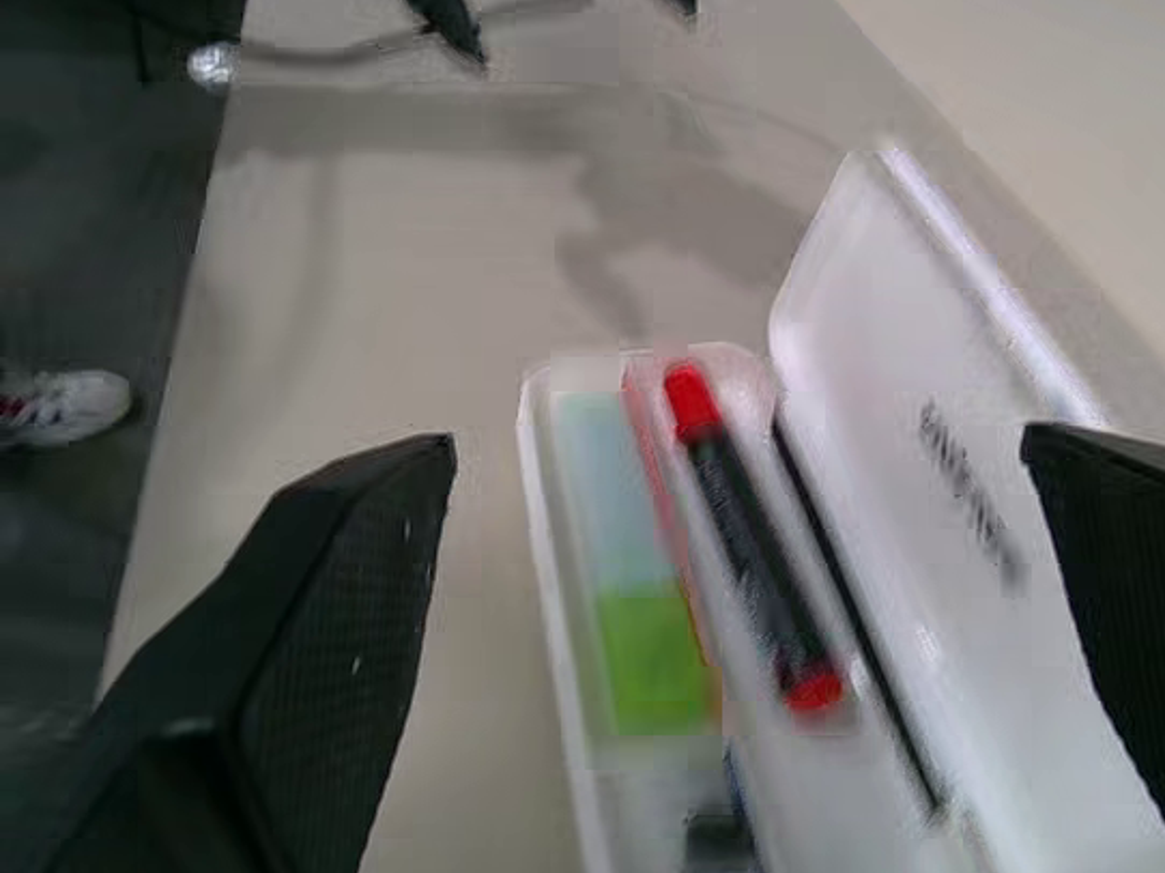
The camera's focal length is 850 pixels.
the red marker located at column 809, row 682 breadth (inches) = 0.6
